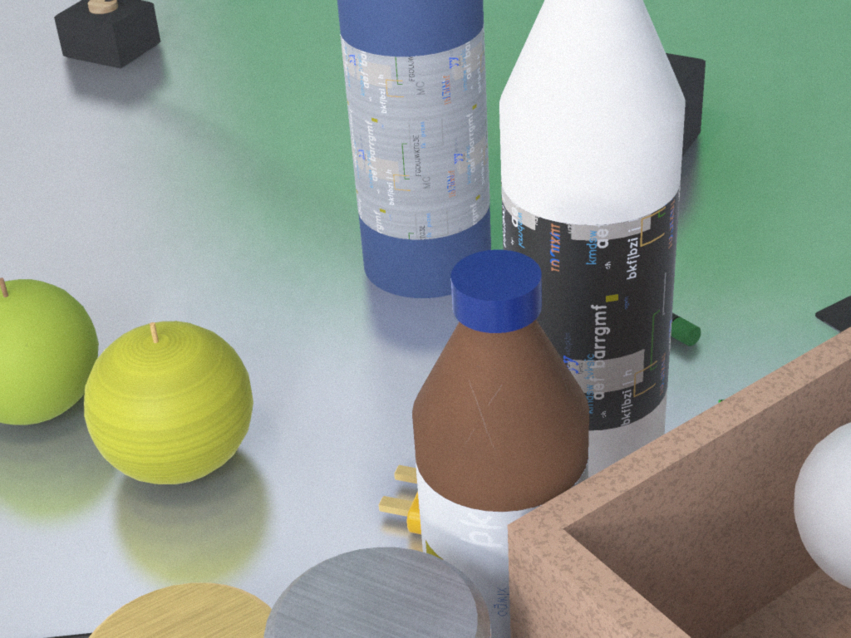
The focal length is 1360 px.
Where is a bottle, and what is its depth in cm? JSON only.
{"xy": [494, 424], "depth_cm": 45.5}
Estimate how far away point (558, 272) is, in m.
0.568
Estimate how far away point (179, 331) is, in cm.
64.0
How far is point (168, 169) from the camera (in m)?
0.912
